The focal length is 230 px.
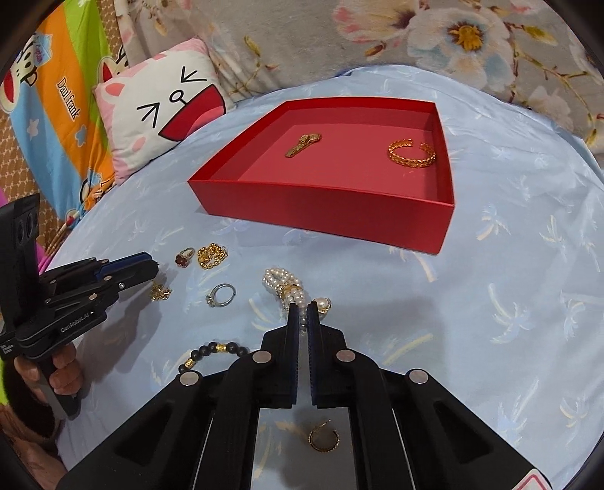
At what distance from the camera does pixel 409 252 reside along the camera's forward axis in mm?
165

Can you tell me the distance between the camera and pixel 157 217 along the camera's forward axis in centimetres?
28.0

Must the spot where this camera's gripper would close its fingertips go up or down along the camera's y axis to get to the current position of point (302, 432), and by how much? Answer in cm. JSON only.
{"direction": "down", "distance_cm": 6.6}

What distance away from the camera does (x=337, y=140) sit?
29.7cm

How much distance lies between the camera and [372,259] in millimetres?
169

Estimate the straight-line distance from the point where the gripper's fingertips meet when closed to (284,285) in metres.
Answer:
0.034

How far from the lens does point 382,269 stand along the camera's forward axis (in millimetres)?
162

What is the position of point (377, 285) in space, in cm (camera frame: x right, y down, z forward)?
(5.1, 2.2, 15.5)

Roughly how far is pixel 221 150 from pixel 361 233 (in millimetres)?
190

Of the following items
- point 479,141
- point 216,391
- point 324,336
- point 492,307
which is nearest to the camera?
point 216,391

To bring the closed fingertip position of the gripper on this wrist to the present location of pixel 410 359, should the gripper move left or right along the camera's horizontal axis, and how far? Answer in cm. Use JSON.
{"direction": "right", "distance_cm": 6.3}

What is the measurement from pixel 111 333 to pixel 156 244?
0.119 metres

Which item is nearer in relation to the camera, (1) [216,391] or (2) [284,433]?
(1) [216,391]

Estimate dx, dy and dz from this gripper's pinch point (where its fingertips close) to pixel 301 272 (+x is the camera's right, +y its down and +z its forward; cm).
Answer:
(-0.3, -2.2, 4.5)

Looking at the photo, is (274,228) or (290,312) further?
(274,228)

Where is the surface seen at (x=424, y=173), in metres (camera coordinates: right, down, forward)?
(0.130, -0.086, 0.218)

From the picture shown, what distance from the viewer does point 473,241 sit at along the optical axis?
157 mm

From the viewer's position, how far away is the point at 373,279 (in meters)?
0.158

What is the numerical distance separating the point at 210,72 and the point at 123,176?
0.357m

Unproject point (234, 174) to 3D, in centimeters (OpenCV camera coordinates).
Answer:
(-8.8, -10.0, 27.5)

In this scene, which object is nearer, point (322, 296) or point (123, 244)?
point (322, 296)

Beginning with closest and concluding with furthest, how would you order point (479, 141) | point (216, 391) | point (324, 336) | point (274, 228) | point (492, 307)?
point (216, 391) < point (324, 336) < point (492, 307) < point (274, 228) < point (479, 141)

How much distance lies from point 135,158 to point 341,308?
0.584 metres

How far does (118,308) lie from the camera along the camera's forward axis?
191mm

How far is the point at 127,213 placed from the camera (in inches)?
12.74

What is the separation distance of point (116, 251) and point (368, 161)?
1.184ft

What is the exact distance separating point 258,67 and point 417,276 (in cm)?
61.1
